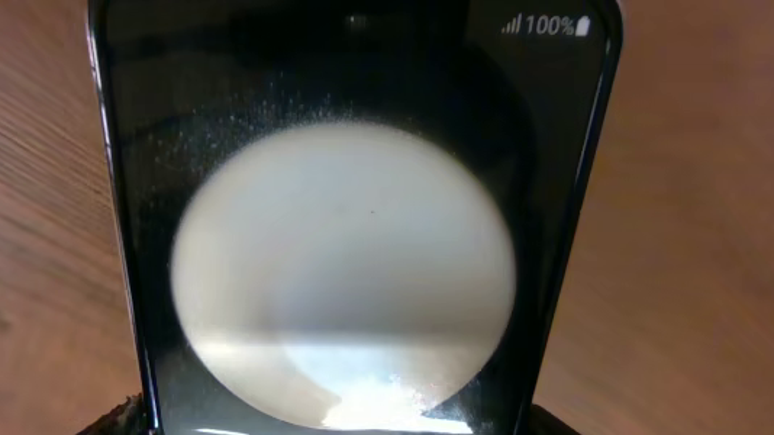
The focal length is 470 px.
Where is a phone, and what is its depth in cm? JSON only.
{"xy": [463, 84], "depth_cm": 6.5}
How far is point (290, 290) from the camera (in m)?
0.075
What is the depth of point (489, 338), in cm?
8.0
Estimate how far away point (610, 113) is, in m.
0.141
